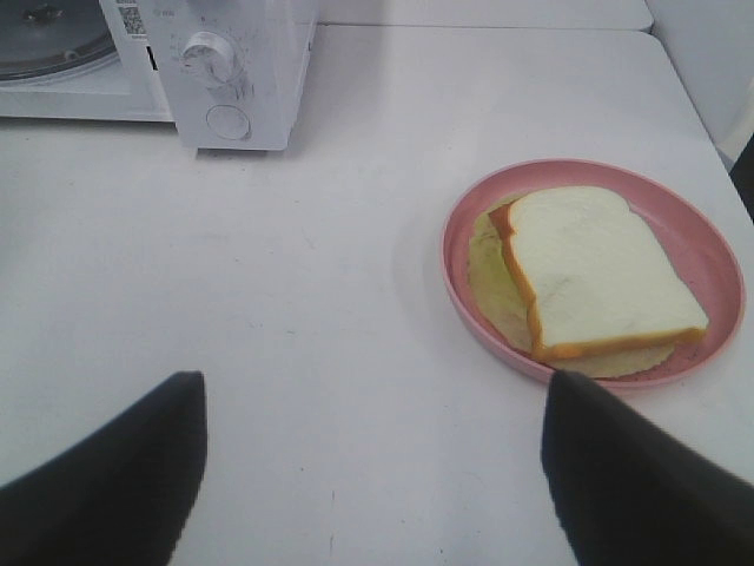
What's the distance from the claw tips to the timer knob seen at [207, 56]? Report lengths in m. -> About 0.379 metres.
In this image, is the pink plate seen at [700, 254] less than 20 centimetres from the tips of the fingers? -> Nope.
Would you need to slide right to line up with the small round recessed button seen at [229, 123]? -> Nope.
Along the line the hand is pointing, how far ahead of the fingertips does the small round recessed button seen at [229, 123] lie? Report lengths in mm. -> About 407 millimetres.
